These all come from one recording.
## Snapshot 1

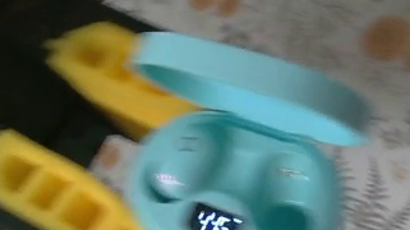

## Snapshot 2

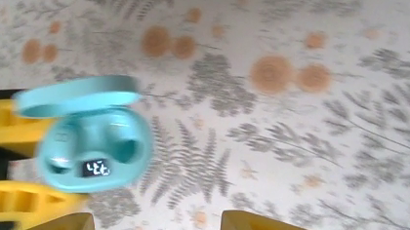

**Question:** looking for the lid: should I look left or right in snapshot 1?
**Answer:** Right

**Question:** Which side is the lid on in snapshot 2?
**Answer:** Left

